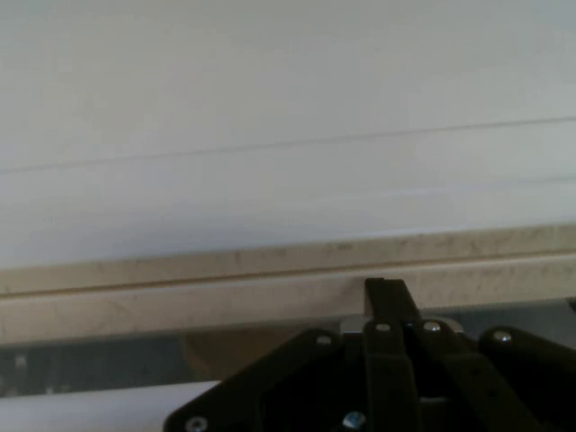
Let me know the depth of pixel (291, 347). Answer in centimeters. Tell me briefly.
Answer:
The camera sees pixel (291, 347) at a depth of 12.7 cm.
